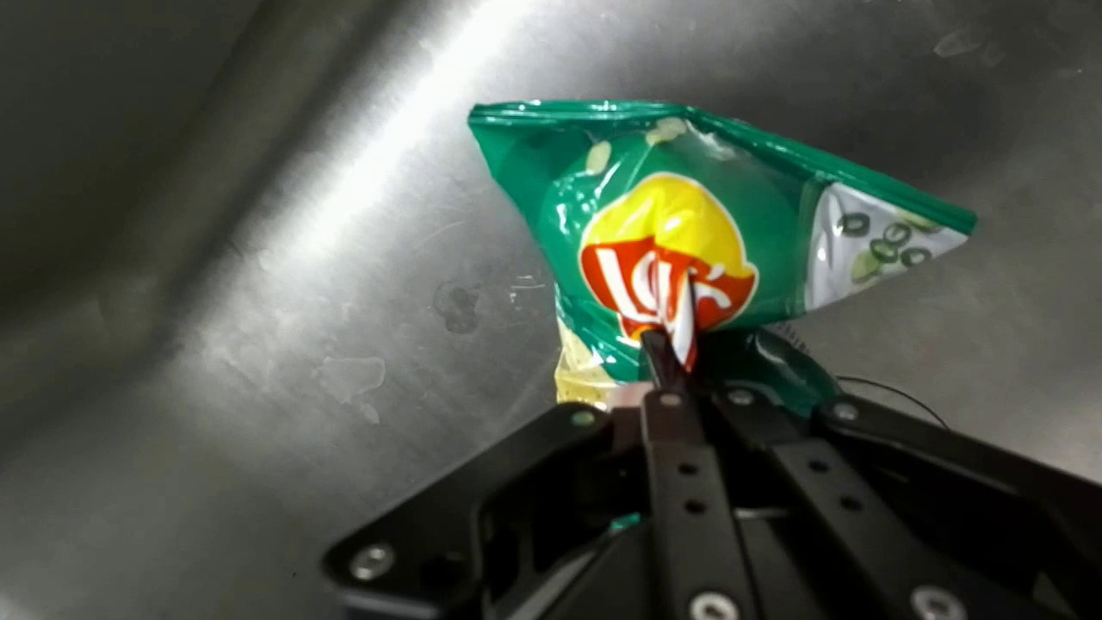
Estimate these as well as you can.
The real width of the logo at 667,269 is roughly 3.5 cm.
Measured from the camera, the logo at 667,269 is 14.2 cm away.
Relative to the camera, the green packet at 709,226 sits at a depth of 13.9 cm.
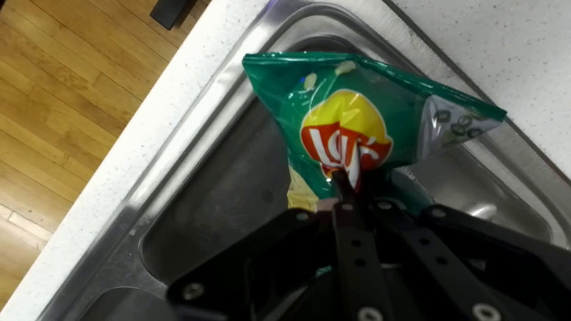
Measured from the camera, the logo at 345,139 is 14.1 cm away.
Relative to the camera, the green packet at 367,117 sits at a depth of 13.9 cm.
